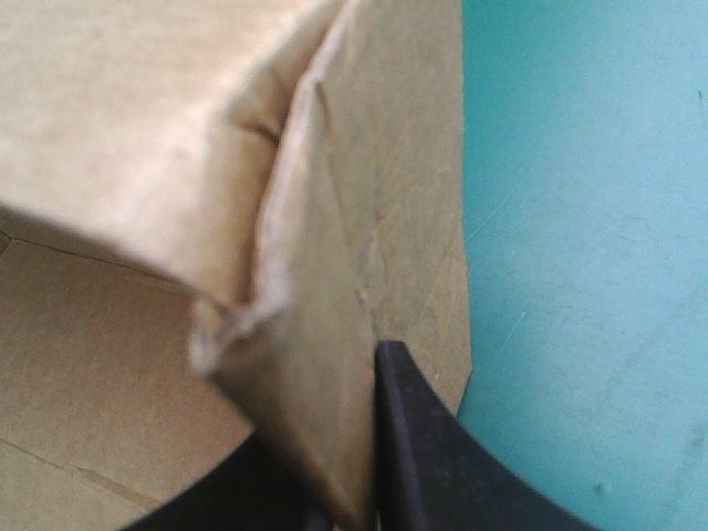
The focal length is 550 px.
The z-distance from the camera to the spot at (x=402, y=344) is 11.8cm.
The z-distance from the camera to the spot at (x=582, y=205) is 23.2cm.
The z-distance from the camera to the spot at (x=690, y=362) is 19.8cm.
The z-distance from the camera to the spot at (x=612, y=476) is 19.3cm.
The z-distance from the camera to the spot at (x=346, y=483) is 8.3cm.
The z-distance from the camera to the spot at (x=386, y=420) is 9.2cm.
